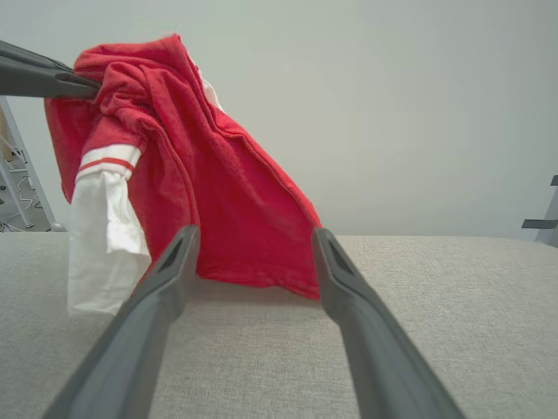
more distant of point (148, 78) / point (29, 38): point (29, 38)
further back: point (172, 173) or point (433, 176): point (433, 176)
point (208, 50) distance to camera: 51.2 cm
